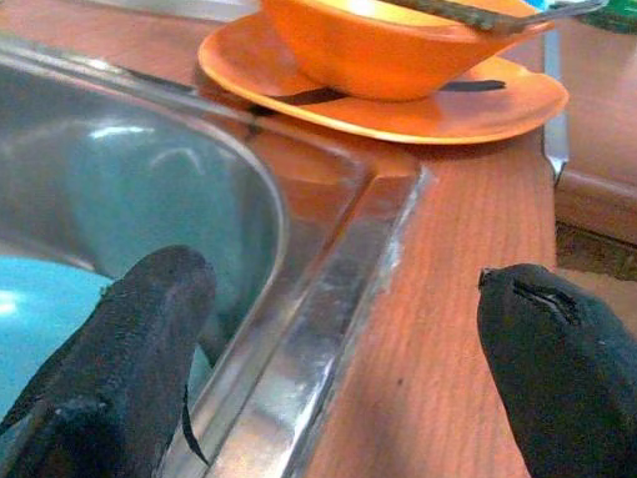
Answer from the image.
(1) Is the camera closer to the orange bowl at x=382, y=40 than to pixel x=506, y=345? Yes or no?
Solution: no
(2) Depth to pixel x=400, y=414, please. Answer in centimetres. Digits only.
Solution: 14.7
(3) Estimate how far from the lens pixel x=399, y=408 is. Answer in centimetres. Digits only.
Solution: 14.8
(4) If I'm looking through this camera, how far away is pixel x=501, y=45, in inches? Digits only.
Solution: 9.9
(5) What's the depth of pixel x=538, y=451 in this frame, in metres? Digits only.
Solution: 0.082
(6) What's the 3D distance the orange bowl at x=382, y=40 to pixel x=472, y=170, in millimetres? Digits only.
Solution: 81
